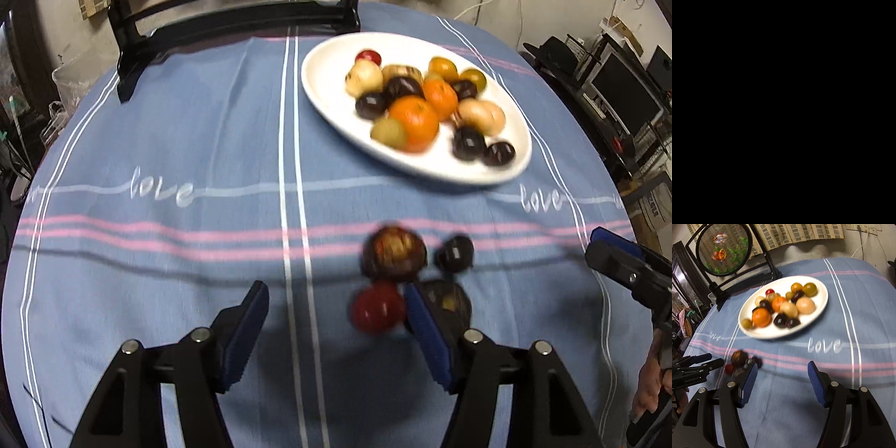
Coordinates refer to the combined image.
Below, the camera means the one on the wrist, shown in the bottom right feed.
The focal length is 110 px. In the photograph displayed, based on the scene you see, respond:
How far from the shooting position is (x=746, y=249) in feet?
0.959

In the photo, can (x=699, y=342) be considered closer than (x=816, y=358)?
No

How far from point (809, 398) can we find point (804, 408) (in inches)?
0.76

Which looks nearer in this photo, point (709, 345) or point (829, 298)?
point (829, 298)

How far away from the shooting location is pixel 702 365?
0.470ft

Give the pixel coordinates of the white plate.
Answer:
(821, 304)

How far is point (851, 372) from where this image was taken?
0.452ft

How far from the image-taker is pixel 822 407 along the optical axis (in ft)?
0.413

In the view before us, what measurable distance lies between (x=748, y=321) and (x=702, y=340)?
0.991ft

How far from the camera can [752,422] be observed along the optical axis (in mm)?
141

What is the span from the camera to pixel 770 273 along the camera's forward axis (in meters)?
0.383

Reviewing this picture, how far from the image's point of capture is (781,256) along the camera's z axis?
82.1 centimetres

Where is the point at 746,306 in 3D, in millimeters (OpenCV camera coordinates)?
(-122, -95, 322)

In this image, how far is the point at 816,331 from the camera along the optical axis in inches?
8.18

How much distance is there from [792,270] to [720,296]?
1.329 feet

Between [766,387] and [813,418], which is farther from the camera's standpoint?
[766,387]

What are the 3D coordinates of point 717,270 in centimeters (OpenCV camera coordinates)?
(-31.9, -31.3, 35.9)

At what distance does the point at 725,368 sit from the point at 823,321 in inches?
9.67
